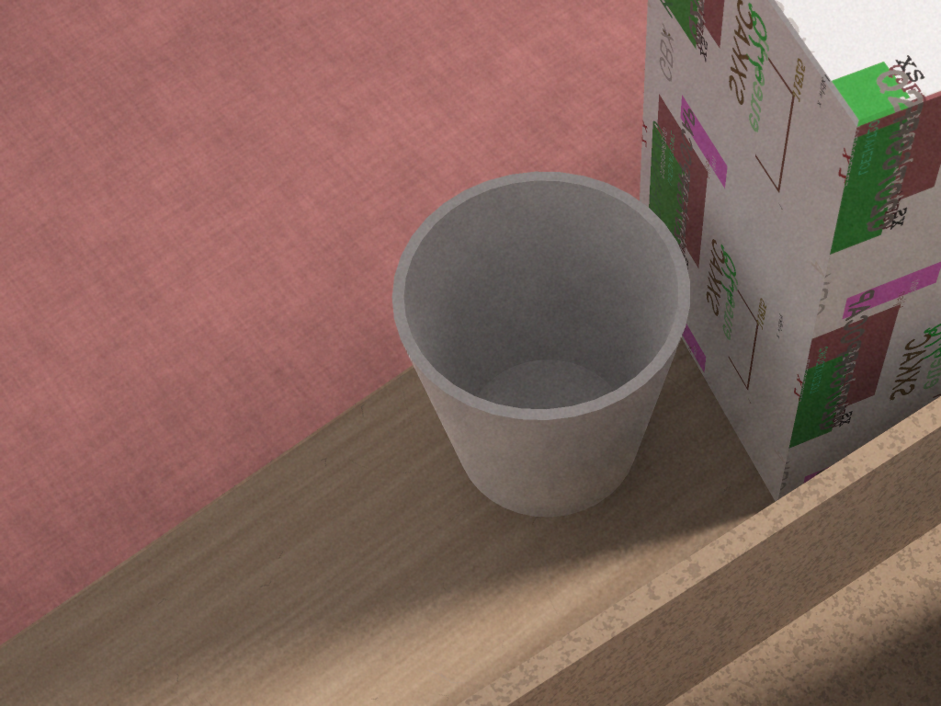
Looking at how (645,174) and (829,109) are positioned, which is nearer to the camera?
(829,109)

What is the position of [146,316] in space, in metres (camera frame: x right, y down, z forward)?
(-0.314, -0.035, 1.621)

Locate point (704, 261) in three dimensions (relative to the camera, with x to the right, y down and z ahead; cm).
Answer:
(6.3, -2.5, 45.2)

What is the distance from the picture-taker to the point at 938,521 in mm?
459

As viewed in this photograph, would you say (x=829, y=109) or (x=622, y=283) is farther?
(x=622, y=283)

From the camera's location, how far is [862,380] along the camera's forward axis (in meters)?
0.425

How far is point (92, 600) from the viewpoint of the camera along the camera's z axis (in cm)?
46.8

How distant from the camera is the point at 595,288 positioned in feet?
1.527

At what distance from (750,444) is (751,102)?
12.7 cm

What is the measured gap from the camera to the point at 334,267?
1638 mm

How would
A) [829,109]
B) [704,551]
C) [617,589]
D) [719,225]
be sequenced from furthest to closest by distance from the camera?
[617,589] → [719,225] → [704,551] → [829,109]

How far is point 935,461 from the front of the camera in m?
0.414

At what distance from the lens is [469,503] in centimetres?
47.7

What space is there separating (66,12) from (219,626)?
1497 mm

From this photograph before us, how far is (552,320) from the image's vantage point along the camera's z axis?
1.581 feet

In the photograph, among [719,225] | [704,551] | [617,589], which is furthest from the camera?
[617,589]

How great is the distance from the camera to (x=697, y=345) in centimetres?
48.8

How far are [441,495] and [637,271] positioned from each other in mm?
88

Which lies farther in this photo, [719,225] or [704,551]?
[719,225]

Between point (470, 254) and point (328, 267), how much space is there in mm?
1195

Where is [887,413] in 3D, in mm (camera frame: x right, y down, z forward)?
(112, 16, 448)

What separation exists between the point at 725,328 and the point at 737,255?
0.037m
